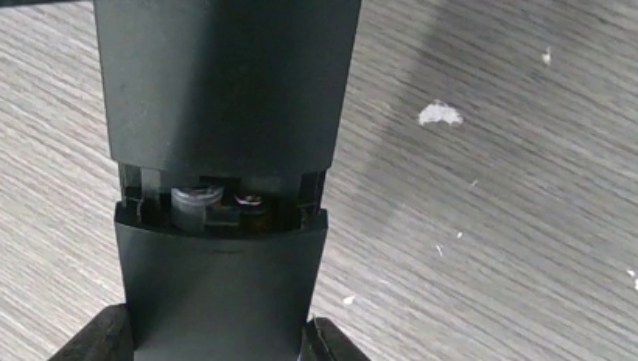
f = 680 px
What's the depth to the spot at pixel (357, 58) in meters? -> 0.176 metres
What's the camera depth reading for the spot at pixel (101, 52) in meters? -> 0.105 metres
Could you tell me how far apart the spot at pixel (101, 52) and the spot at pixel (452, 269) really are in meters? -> 0.118 metres
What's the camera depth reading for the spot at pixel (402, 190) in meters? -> 0.185 metres
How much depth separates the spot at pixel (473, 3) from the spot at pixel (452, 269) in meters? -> 0.026 metres
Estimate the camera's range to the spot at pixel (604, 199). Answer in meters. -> 0.168 metres
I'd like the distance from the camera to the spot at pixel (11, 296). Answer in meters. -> 0.262 metres
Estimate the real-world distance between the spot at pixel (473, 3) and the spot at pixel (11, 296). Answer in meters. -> 0.208 metres
